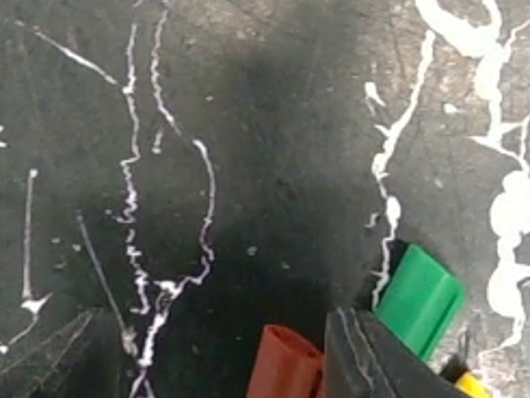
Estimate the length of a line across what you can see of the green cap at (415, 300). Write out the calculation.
Physical size ≈ 1.4 cm
Edges: (388, 284), (451, 321)
Apparent size = √((451 − 388)² + (321 − 284)²) = 73 px
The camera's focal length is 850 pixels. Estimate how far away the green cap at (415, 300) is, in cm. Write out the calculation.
Distance from the camera = focal length × physical size / apparent size = 850 × 1.4 / 73 = 16.3 cm
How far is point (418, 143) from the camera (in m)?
0.161
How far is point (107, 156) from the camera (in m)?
0.164
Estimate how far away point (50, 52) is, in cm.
16.1
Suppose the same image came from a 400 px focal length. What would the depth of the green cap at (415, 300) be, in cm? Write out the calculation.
Distance from the camera = focal length × physical size / apparent size = 400 × 1.4 / 73 = 7.7 cm
